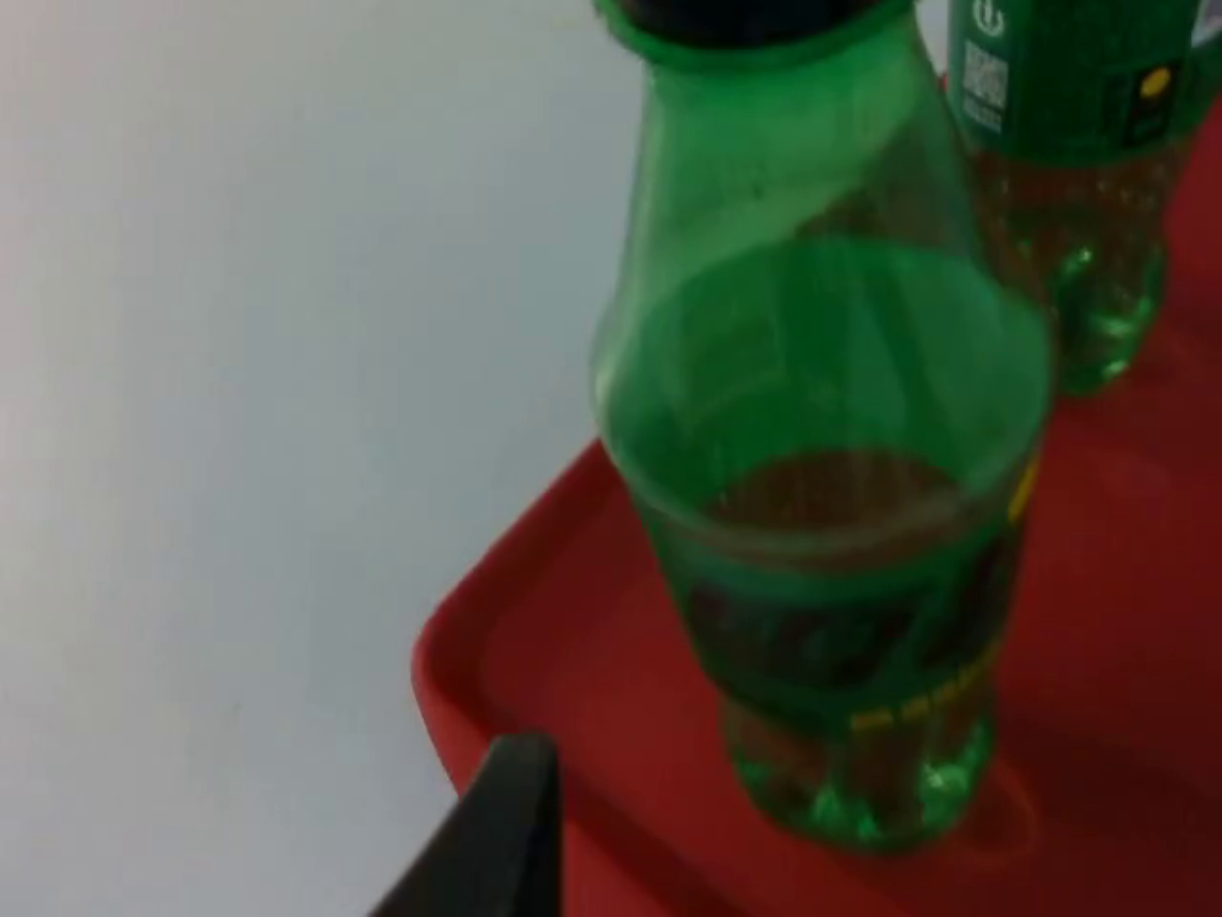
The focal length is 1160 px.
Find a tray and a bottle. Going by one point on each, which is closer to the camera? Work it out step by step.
Tray: pixel (1096, 812), depth ≈ 27.4 cm
Bottle: pixel (825, 354), depth ≈ 14.0 cm
Comparison: 14.0 < 27.4
Answer: bottle
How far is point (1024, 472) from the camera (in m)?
0.155
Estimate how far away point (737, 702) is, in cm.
21.5
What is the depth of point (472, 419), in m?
0.382
